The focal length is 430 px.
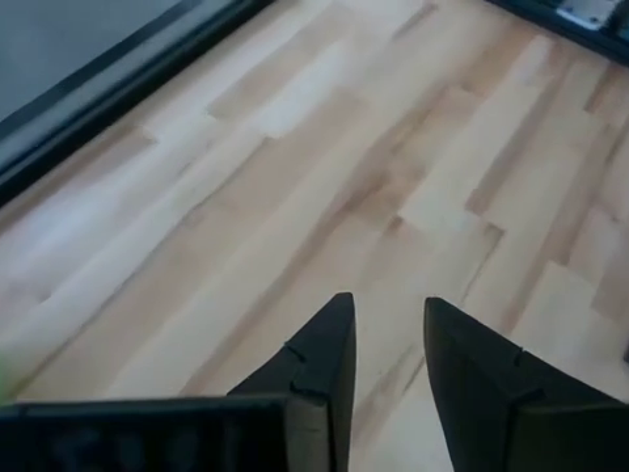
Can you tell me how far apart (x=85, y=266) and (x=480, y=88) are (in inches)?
16.18

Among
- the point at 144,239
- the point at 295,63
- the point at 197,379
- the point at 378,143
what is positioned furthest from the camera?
the point at 295,63

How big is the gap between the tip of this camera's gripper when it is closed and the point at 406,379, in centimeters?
22.3

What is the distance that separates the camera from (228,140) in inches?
16.32

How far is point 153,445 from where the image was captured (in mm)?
38

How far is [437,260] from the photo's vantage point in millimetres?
350

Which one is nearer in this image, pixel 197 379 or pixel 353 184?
pixel 197 379

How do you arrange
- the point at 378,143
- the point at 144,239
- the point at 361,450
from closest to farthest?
the point at 361,450 → the point at 144,239 → the point at 378,143

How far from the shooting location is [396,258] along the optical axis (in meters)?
0.352

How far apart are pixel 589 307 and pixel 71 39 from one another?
2045 mm

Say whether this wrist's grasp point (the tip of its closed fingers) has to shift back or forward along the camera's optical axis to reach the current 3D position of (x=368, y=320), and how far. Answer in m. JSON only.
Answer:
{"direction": "forward", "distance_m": 0.222}

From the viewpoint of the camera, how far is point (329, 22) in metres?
0.489

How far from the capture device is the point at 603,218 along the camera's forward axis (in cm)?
36.2

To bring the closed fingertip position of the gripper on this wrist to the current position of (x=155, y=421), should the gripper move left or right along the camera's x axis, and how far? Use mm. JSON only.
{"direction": "left", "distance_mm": 34}

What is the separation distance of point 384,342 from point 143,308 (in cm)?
18.8

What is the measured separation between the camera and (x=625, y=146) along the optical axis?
39.8 cm

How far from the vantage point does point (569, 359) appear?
30.7 centimetres

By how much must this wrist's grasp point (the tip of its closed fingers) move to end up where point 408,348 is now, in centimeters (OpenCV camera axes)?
(5.1, 6.6, 21.0)

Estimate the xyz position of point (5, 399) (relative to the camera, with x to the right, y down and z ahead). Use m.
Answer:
(-0.214, 0.114, 0.315)

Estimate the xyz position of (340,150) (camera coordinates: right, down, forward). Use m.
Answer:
(0.025, -0.082, 0.405)

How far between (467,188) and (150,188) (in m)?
0.287

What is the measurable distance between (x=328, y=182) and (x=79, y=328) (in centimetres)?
23.0

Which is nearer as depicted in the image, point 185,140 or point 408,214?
point 408,214

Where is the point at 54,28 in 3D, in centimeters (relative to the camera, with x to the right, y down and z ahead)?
(-103.8, -83.5, 180.6)

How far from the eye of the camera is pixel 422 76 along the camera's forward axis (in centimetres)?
44.7

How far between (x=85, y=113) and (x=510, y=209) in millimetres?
402

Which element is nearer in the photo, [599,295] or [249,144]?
[599,295]
